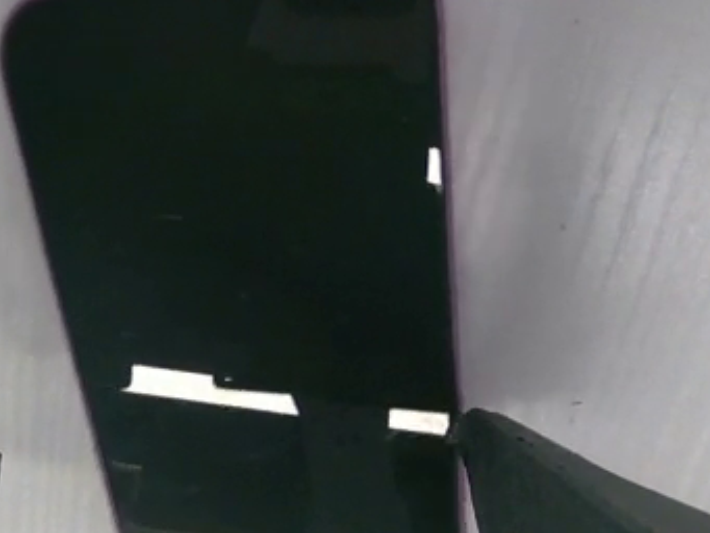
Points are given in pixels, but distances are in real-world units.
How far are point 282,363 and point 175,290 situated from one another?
0.079ft

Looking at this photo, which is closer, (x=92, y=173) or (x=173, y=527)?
(x=92, y=173)

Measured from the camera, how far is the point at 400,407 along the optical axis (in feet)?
0.513

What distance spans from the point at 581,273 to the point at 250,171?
0.200ft

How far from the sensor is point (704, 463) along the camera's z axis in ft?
0.538

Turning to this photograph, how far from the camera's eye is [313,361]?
0.499 feet

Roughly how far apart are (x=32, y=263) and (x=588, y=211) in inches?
4.04

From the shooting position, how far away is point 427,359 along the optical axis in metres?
0.153

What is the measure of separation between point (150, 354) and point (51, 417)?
0.105ft

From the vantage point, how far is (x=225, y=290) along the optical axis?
0.486 ft

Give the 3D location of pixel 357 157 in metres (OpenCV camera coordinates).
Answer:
(0.000, -0.018, 0.139)

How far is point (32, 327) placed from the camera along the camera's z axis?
0.158m

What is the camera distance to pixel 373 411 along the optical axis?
0.513 feet

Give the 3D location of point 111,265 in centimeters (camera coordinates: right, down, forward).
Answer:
(-4.5, 0.0, 14.7)

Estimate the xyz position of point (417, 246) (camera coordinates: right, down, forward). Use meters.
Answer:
(0.010, -0.003, 0.145)

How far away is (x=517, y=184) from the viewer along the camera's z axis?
0.145 m

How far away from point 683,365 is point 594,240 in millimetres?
30

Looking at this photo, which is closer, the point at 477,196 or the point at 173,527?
the point at 477,196

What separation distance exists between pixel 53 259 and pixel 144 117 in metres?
0.034

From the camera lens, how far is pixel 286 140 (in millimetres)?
138

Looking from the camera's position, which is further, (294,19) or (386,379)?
(386,379)
